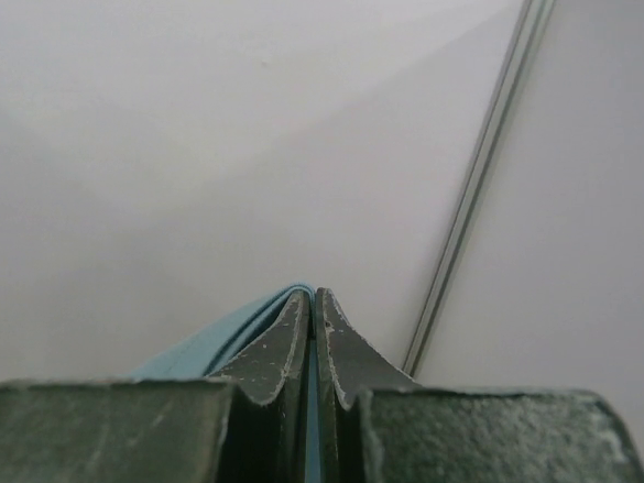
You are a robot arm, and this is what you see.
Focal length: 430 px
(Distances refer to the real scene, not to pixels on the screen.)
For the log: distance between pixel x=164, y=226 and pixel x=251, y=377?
0.739 m
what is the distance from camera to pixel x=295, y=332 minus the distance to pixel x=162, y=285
-0.703 m
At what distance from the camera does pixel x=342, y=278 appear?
0.811 m
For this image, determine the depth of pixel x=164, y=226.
0.762 m
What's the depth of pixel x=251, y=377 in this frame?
0.074 m
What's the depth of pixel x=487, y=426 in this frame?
0.032 m
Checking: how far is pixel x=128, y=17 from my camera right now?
0.641 m
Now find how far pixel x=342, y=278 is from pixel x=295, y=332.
0.714 m
